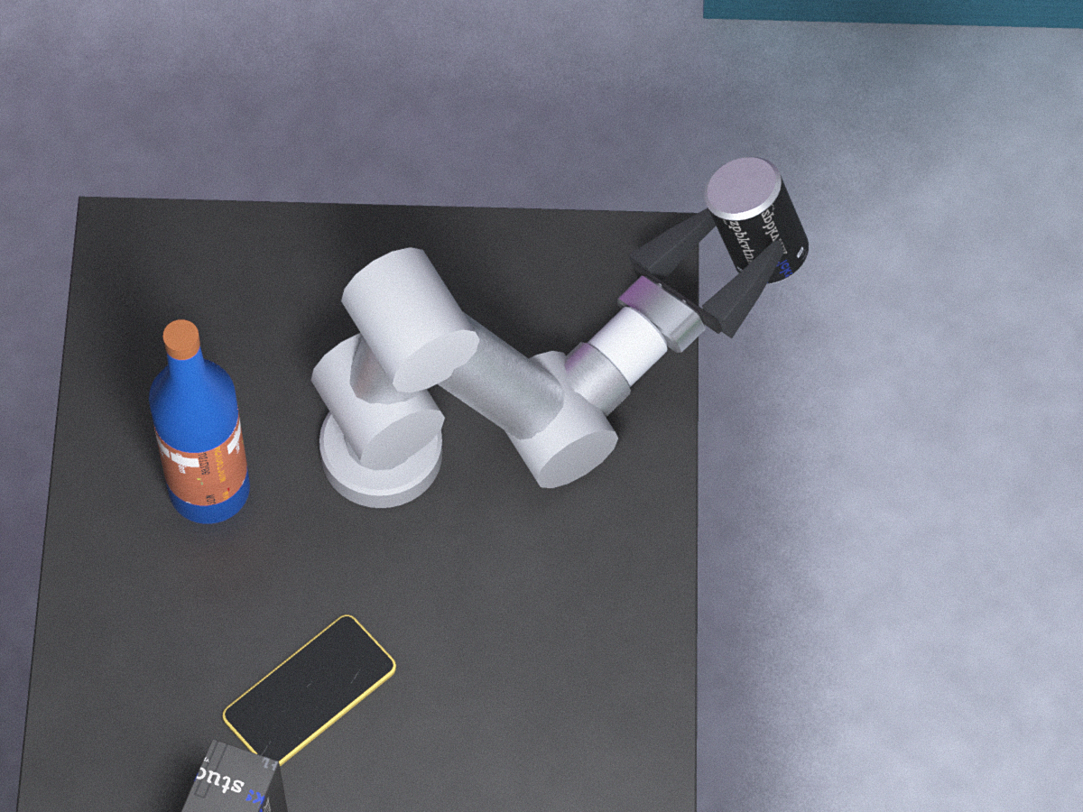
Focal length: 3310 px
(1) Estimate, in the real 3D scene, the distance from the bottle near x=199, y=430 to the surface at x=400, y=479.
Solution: About 0.23m
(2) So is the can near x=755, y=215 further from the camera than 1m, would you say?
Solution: Yes
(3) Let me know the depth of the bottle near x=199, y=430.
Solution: About 2.90m
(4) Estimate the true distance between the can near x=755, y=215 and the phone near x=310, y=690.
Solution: About 0.60m
